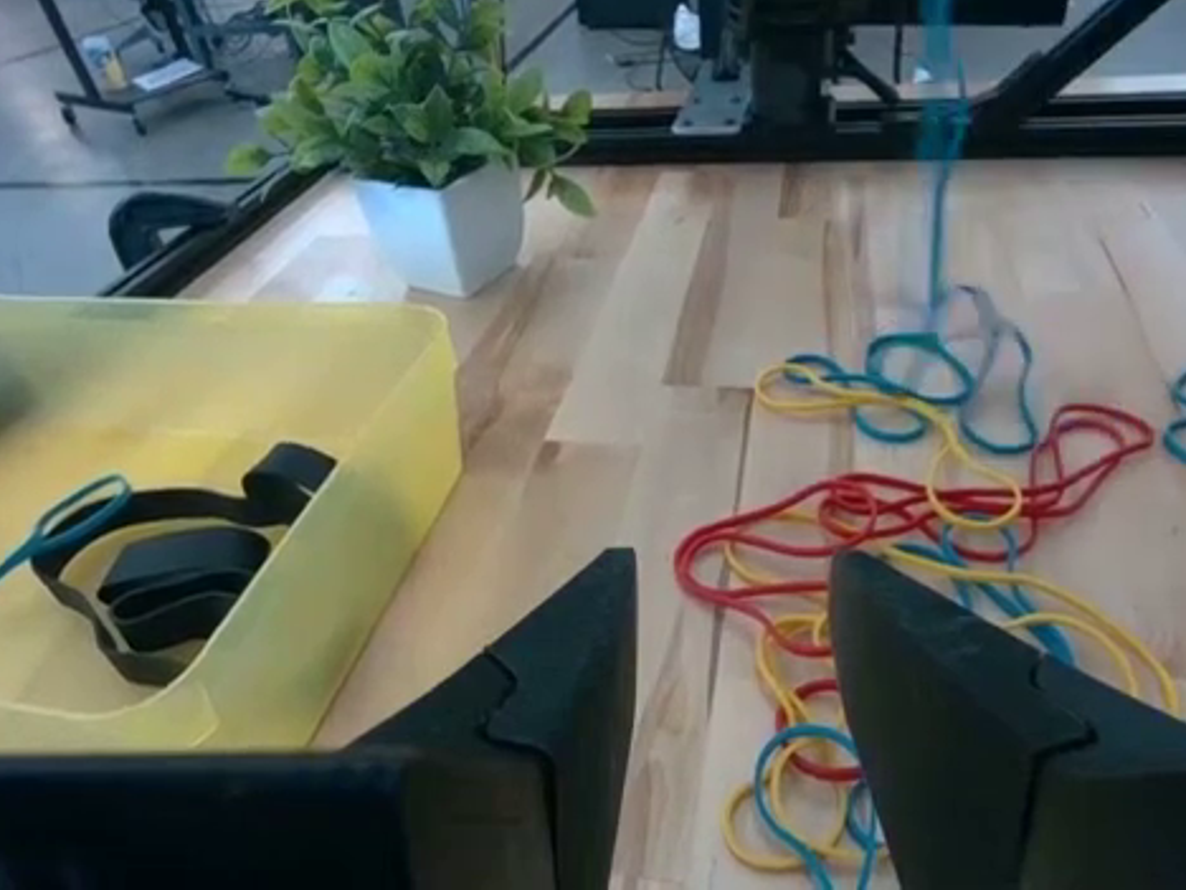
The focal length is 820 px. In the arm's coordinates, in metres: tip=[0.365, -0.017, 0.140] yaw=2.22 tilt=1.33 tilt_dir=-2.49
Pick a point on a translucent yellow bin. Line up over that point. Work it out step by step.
Translucent yellow bin: at (13, 396)
Where the gripper would land: below the image
Offset right in the image ≈ -0.321 m
Offset up in the image ≈ 0.250 m
Image right, in the arm's axes = (cos(yaw), sin(yaw)) = (cos(2.22), sin(2.22)) = (-0.605, 0.797)
Image up, in the arm's axes = (-sin(yaw), cos(yaw)) = (-0.797, -0.605)
Move = offset right * image right + offset up * image up = -0.321 * (-0.605, 0.797) + 0.250 * (-0.797, -0.605) = (-0.005, -0.407) m
New position = tip + move = (0.365, -0.017) + (-0.005, -0.407) = (0.360, -0.424) m
Length of the move = sqrt((-0.005)^2 + (-0.407)^2) = 0.407 m
Lined up before moving (within 0.02 m)? 0.407 >= 0.02, so no
